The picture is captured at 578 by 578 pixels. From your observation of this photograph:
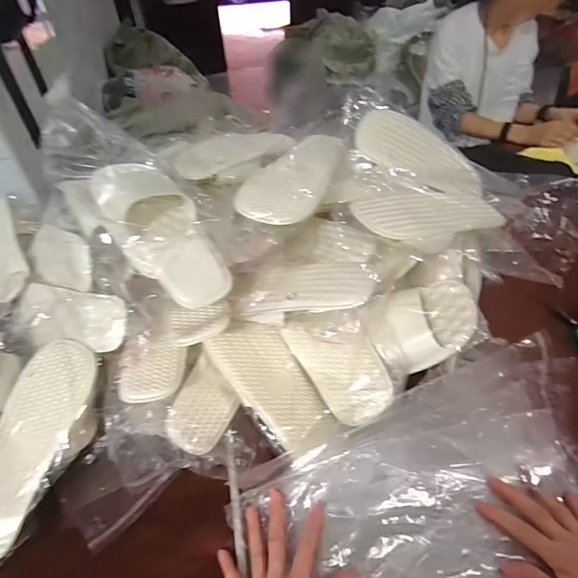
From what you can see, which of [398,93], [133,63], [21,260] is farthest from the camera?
[398,93]

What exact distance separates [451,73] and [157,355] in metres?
1.22

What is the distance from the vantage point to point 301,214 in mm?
501

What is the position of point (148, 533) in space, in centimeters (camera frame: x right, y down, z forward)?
(-16.5, 28.5, 45.2)

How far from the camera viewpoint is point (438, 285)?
0.53m

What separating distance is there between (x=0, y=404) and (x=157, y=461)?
23.9cm

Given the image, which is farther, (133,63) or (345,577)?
(133,63)

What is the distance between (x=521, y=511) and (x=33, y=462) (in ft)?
1.86

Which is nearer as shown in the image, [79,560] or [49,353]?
[79,560]

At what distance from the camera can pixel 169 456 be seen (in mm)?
465

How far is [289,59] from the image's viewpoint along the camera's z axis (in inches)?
93.99

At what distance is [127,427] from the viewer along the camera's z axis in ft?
1.56

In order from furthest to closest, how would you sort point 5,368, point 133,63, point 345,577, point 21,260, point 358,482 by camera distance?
point 133,63 > point 21,260 > point 5,368 > point 358,482 > point 345,577

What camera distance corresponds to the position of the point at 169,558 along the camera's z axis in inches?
16.97

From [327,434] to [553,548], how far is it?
10.09 inches

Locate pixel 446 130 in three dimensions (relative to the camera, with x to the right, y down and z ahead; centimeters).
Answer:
(51.6, -51.9, 126.4)

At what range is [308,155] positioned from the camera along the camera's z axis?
22.85 inches

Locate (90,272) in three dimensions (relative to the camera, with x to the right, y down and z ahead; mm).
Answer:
(-256, -21, 499)

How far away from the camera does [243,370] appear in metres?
0.52

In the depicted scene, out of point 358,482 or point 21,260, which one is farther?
point 21,260

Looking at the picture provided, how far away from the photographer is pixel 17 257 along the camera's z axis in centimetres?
63.2

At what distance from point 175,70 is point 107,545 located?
7.910 feet

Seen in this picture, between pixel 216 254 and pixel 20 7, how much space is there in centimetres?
132.7
